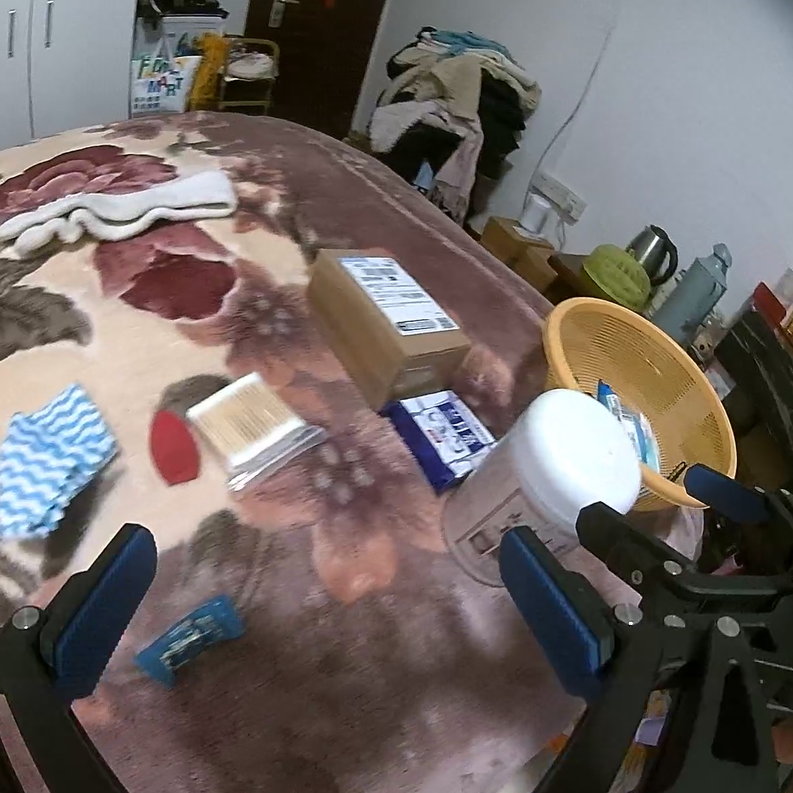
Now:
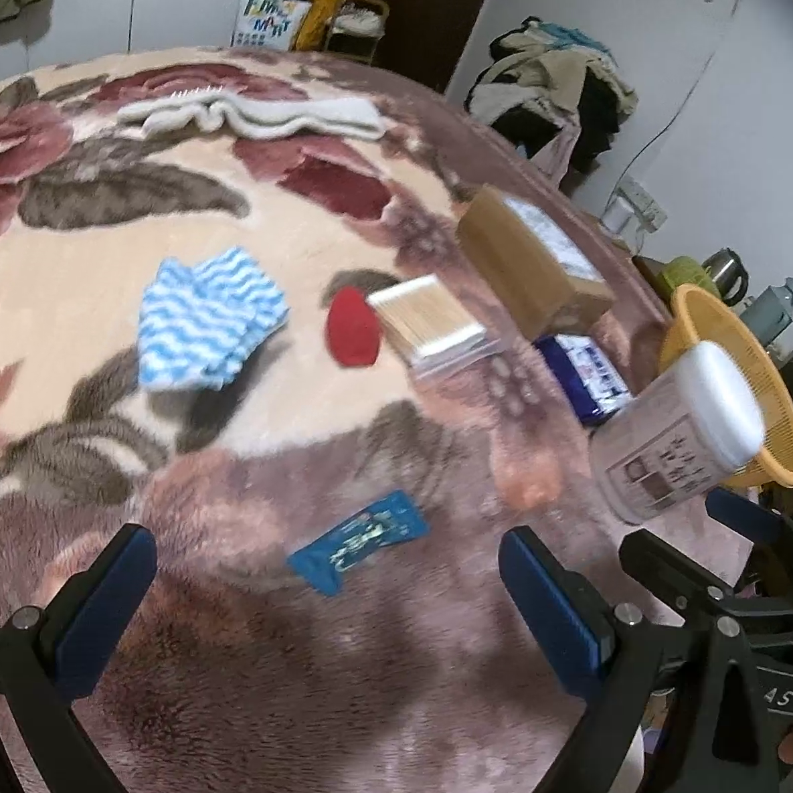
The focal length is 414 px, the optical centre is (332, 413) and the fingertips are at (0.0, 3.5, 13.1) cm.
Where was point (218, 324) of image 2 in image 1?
[46, 477]
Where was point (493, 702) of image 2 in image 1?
[327, 774]
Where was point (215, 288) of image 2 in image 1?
[55, 431]
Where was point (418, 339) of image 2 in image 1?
[230, 449]
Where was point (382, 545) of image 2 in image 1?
[208, 645]
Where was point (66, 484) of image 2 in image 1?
out of view
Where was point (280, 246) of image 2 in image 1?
[114, 372]
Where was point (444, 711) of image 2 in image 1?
[278, 780]
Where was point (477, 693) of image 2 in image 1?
[309, 767]
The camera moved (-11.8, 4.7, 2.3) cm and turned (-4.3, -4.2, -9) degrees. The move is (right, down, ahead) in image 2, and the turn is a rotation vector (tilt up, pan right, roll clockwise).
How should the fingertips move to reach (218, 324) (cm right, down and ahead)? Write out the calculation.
In image 1: (46, 477)
Lens distortion: too large to triangulate
Depth by eye ≈ 22.6 cm
Right of the camera ≈ -6.5 cm
Down from the camera ≈ -5.0 cm
From the fingertips = (right, down, depth) - fingertips = (-6.5, -5.0, 22.6) - (0.0, 3.5, 13.1) = (-6.5, -8.5, 9.5) cm
Between the fingers? no
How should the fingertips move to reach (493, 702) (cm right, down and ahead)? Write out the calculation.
In image 1: (327, 774)
Lens distortion: too large to triangulate
Depth by eye ≈ 18.4 cm
Right of the camera ≈ 9.4 cm
Down from the camera ≈ 16.8 cm
From the fingertips = (right, down, depth) - fingertips = (9.4, 16.8, 18.4) - (0.0, 3.5, 13.1) = (9.4, 13.3, 5.3) cm
Between the fingers? no
